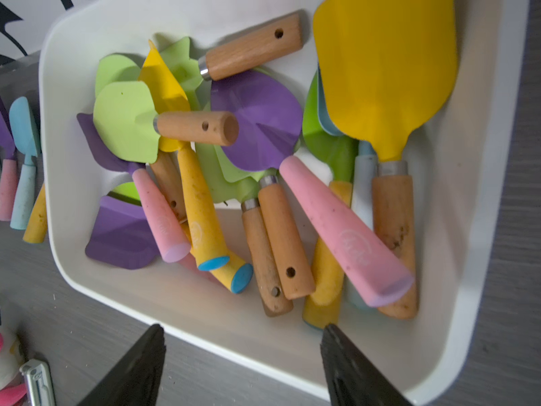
**How far is the yellow shovel at [387, 70] in front of your fingers, counting only the gripper's forward direction? A rough figure will do. Don't use digits.**
Eight centimetres

**What's the depth to the purple shovel at [345, 228]? A rough figure will do. Don't use digits.**
Thirteen centimetres

**Measure how far the purple shovel at [345, 228] sits above or below the gripper's centerline in the wrist view. A rough figure will do. Don't use digits.**
Up two centimetres

**What side-to-side motion aligns the claw with the yellow shovel at [387, 70]? A rough figure will do. Don't use digits.**
Right eight centimetres

**You're trying to reach the purple shovel at [345, 228]. Move left or right?**
Right

**Vertically, in the tool's frame, how far is it from the tool tip's line to the yellow shovel at [387, 70]? A rough figure will do. Don't use digits.**
Up nine centimetres

